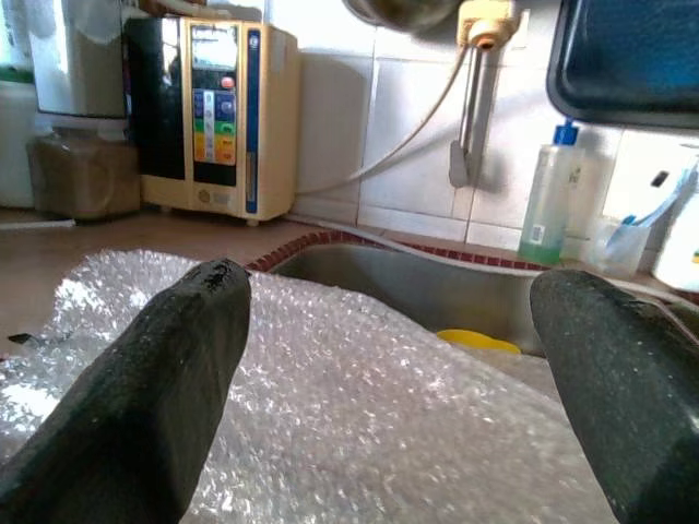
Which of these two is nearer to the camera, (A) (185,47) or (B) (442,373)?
(B) (442,373)

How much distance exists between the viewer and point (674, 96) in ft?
1.786

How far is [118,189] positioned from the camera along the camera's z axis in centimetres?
63.1

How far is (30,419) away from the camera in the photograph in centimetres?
25.2

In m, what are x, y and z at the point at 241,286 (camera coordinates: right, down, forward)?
(-0.022, 0.007, 0.095)

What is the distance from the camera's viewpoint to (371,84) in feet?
2.331

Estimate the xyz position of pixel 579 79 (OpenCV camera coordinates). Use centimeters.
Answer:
(31.7, -23.9, 59.0)

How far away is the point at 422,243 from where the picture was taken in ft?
2.284

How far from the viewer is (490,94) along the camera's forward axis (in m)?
0.658

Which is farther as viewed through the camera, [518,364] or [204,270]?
[518,364]

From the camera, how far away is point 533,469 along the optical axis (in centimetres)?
21.9

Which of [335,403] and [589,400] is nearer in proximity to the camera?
[589,400]

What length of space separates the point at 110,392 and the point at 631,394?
0.250 ft

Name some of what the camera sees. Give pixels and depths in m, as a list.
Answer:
- soap bottle (546,209): 0.623 m

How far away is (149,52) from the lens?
62.5 cm

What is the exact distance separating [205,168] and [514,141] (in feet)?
1.533

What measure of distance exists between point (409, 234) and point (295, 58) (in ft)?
1.074

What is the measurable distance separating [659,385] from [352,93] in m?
0.721
